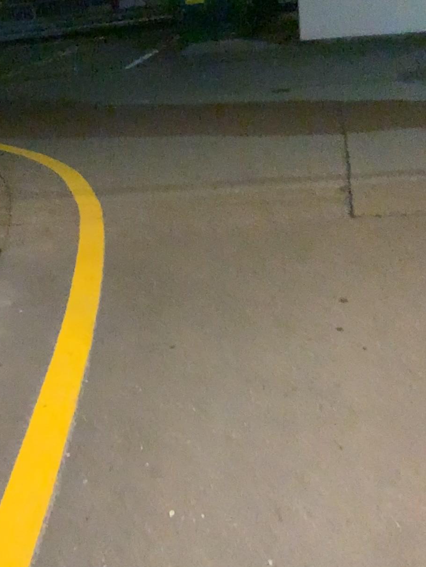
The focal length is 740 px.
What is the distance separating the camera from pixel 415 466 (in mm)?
2211

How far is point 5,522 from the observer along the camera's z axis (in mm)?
2151

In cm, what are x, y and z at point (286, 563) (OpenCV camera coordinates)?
(18, 71, 191)

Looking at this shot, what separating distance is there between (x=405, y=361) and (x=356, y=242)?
49.0 inches

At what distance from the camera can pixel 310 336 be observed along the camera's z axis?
2993 millimetres

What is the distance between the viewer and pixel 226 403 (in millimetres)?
2616

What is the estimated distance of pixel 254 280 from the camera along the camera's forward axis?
3559 mm

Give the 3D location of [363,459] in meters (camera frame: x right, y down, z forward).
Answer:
(0.45, 0.53, 2.26)

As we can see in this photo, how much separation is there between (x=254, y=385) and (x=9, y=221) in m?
2.73

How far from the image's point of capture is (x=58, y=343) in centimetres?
316

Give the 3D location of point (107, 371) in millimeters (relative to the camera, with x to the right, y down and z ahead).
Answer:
(-412, 345, 2905)

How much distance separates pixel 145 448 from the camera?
7.92 feet

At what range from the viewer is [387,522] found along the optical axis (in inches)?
79.3

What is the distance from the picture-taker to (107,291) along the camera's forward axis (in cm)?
363
